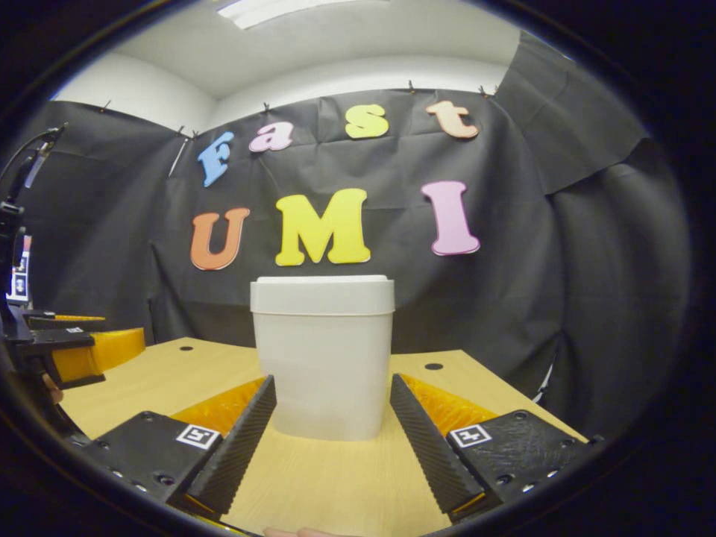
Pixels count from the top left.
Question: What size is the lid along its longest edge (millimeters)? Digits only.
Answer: 188

